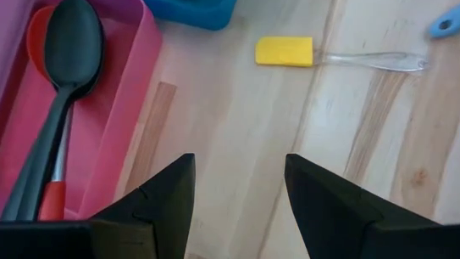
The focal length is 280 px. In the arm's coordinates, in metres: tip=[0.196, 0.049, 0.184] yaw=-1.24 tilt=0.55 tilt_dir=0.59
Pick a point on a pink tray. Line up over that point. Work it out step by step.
Pink tray: at (3, 93)
Going straight down, the gripper lands at: (253, 166)
Error right in the picture ≈ -0.305 m
Error up in the picture ≈ 0.088 m
Picture right, in the arm's axes = (cos(yaw), sin(yaw)) = (cos(-1.24), sin(-1.24)) = (0.325, -0.946)
Picture up, in the arm's axes = (-sin(yaw), cos(yaw)) = (0.946, 0.325)
Move = error right * picture right + error up * picture up = -0.305 * (0.325, -0.946) + 0.088 * (0.946, 0.325) = (-0.016, 0.317) m
Target = tip + move = (0.196, 0.049) + (-0.016, 0.317) = (0.180, 0.366) m
Length of the move = sqrt((-0.016)^2 + 0.317^2) = 0.317 m
Already lined up (within 0.02 m)? 0.317 >= 0.02, so no
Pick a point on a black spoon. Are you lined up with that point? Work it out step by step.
Black spoon: at (74, 36)
Going straight down, the gripper lands at: (253, 166)
Error right in the picture ≈ -0.191 m
Error up in the picture ≈ 0.141 m
Picture right, in the arm's axes = (cos(yaw), sin(yaw)) = (cos(-1.24), sin(-1.24)) = (0.325, -0.946)
Picture up, in the arm's axes = (-sin(yaw), cos(yaw)) = (0.946, 0.325)
Move = error right * picture right + error up * picture up = -0.191 * (0.325, -0.946) + 0.141 * (0.946, 0.325) = (0.071, 0.227) m
Target = tip + move = (0.196, 0.049) + (0.071, 0.227) = (0.267, 0.276) m
Length of the move = sqrt(0.071^2 + 0.227^2) = 0.238 m
Lined up (within 0.02 m)? 0.238 >= 0.02, so no
